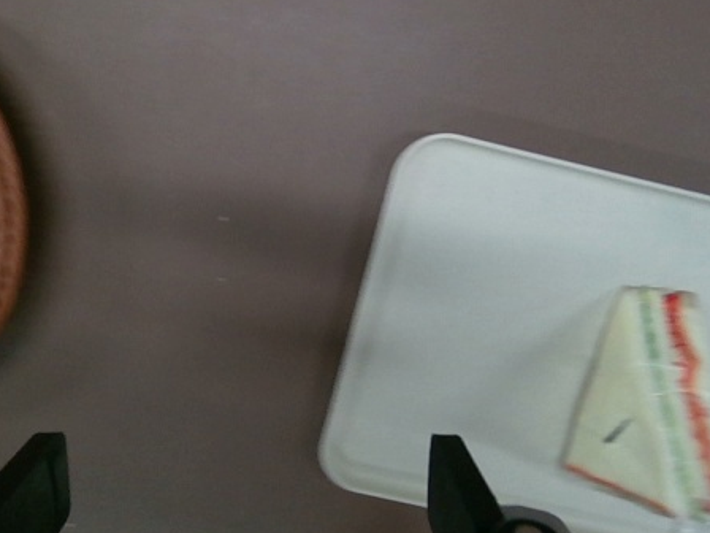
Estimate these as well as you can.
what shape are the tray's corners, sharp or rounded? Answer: The tray's visible corners are rounded.
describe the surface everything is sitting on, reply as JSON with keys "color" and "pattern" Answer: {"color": "grayish brown", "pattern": "plain"}
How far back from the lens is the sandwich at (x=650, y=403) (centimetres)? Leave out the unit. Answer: 39.3
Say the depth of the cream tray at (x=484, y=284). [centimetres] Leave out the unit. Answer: 43.6
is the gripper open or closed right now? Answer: The gripper is open, with its two fingers spread well apart.
